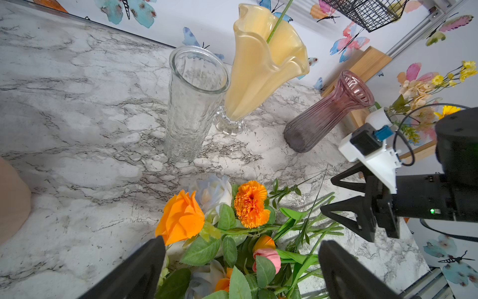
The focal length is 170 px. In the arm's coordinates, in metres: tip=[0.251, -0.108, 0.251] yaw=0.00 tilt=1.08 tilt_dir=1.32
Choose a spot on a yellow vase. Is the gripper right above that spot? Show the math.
Yellow vase: pixel (266, 64)
Going straight down, the gripper lands at: (192, 256)
Error right in the picture: about 0.049 m
Error up in the picture: about 0.222 m
Picture right, in the arm's axes = (cos(yaw), sin(yaw)) = (cos(0.00), sin(0.00)) = (1.000, 0.000)
Picture up, in the arm's axes = (-sin(yaw), cos(yaw)) = (0.000, 1.000)
Move = error right * picture right + error up * picture up = 0.049 * (1.000, 0.000) + 0.222 * (0.000, 1.000) = (0.049, 0.222) m
Goal = tip + move = (0.251, -0.108) + (0.049, 0.222) = (0.300, 0.114) m
Length of the move = sqrt(0.049^2 + 0.222^2) = 0.227 m
Lined up (within 0.02 m)? 0.227 >= 0.02, so no
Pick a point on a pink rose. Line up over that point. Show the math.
Pink rose: pixel (269, 253)
Going straight down, the gripper lands at: (192, 256)
Error right in the picture: about 0.103 m
Error up in the picture: about 0.004 m
Picture right, in the arm's axes = (cos(yaw), sin(yaw)) = (cos(0.00), sin(0.00)) = (1.000, 0.000)
Picture up, in the arm's axes = (-sin(yaw), cos(yaw)) = (0.000, 1.000)
Move = error right * picture right + error up * picture up = 0.103 * (1.000, 0.000) + 0.004 * (0.000, 1.000) = (0.103, 0.004) m
Goal = tip + move = (0.251, -0.108) + (0.103, 0.004) = (0.354, -0.104) m
Length of the move = sqrt(0.103^2 + 0.004^2) = 0.103 m
Lined up already (within 0.02 m)? 0.103 >= 0.02, so no
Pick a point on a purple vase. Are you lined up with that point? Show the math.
Purple vase: pixel (351, 97)
Going straight down, the gripper lands at: (192, 256)
Error right in the picture: about 0.260 m
Error up in the picture: about 0.266 m
Picture right, in the arm's axes = (cos(yaw), sin(yaw)) = (cos(0.00), sin(0.00)) = (1.000, 0.000)
Picture up, in the arm's axes = (-sin(yaw), cos(yaw)) = (0.000, 1.000)
Move = error right * picture right + error up * picture up = 0.260 * (1.000, 0.000) + 0.266 * (0.000, 1.000) = (0.260, 0.266) m
Goal = tip + move = (0.251, -0.108) + (0.260, 0.266) = (0.511, 0.158) m
Length of the move = sqrt(0.260^2 + 0.266^2) = 0.372 m
Lined up (within 0.02 m)? 0.372 >= 0.02, so no
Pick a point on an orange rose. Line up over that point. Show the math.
Orange rose: pixel (181, 222)
Going straight down, the gripper lands at: (192, 256)
Error right in the picture: about -0.020 m
Error up in the picture: about 0.033 m
Picture right, in the arm's axes = (cos(yaw), sin(yaw)) = (cos(0.00), sin(0.00)) = (1.000, 0.000)
Picture up, in the arm's axes = (-sin(yaw), cos(yaw)) = (0.000, 1.000)
Move = error right * picture right + error up * picture up = -0.020 * (1.000, 0.000) + 0.033 * (0.000, 1.000) = (-0.020, 0.033) m
Goal = tip + move = (0.251, -0.108) + (-0.020, 0.033) = (0.231, -0.075) m
Length of the move = sqrt((-0.020)^2 + 0.033^2) = 0.039 m
Lined up already (within 0.02 m)? 0.039 >= 0.02, so no
